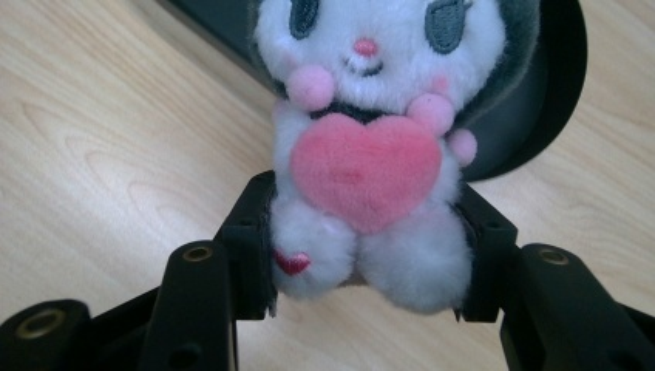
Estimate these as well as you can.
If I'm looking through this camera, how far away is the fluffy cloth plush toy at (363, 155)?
6.9 centimeters.
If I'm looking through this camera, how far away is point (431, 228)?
7.4 centimeters.
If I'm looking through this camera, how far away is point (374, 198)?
7.0 centimeters.
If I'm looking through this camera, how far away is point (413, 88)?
7.2 centimeters.
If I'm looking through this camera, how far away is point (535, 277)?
6.4 centimeters.
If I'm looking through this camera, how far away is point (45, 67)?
19.2 centimeters.
